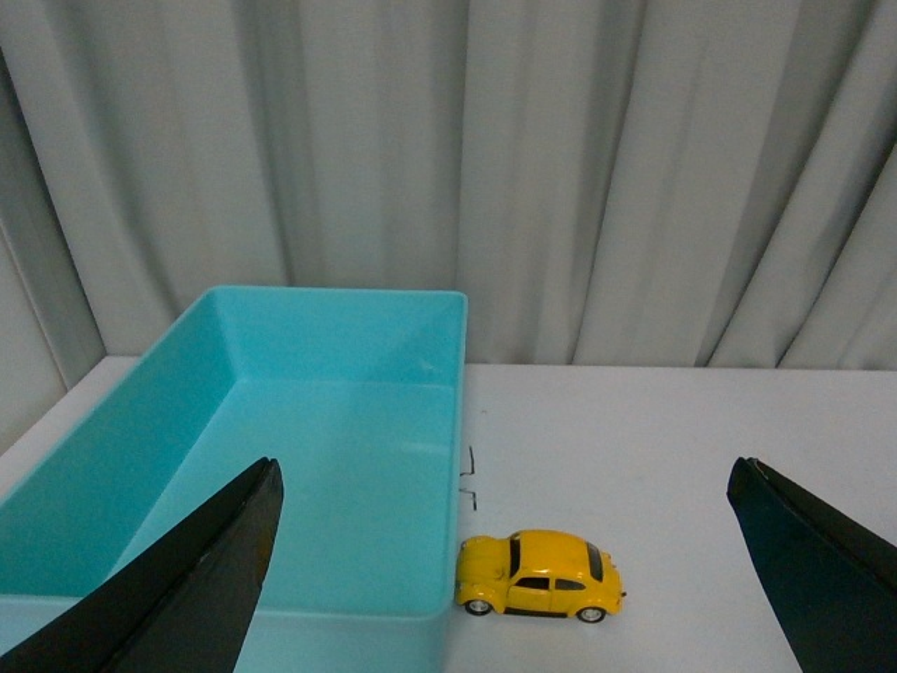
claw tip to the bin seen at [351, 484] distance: 363 millimeters
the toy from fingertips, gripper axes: 47 millimeters to the right, then 217 millimeters down, then 144 millimeters forward
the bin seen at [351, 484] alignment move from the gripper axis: 85 millimeters to the left, then 248 millimeters down
